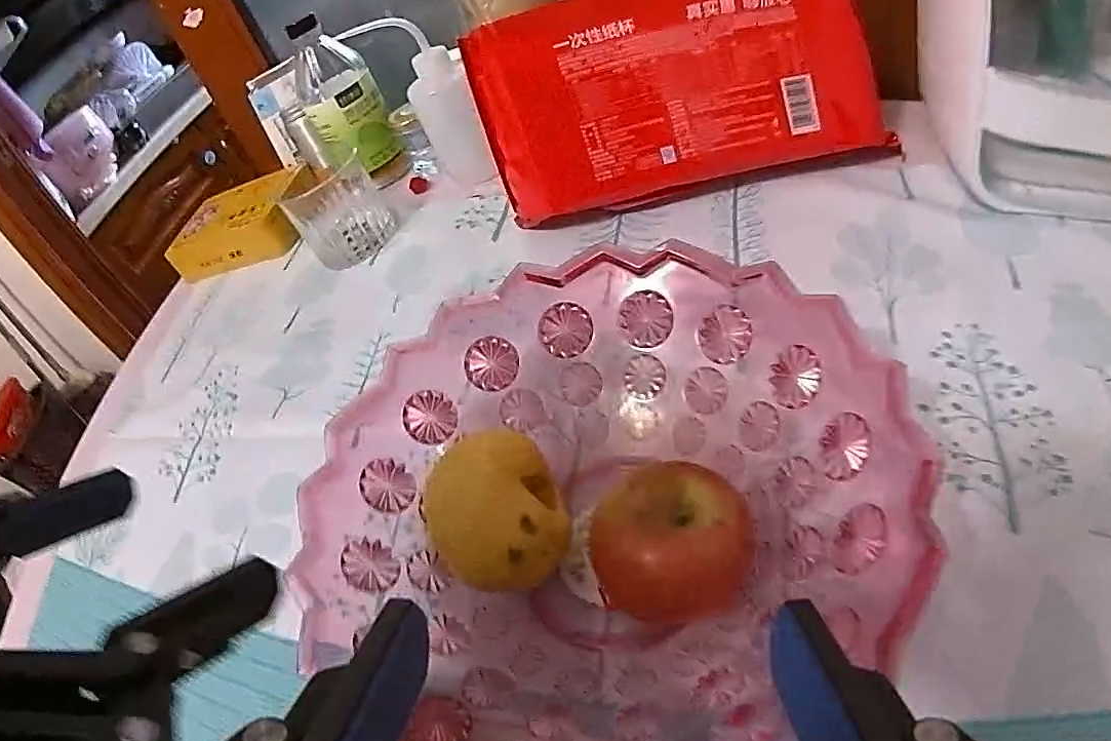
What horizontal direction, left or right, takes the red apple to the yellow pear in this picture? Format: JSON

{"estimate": "left"}

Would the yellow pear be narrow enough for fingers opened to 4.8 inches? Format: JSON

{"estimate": true}

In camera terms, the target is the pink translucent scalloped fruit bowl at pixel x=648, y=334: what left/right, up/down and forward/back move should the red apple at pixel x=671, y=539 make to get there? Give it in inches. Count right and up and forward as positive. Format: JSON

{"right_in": 0, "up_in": 4, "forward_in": 3}

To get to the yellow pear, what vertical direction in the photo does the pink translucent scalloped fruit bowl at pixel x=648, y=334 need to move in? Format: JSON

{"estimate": "down"}

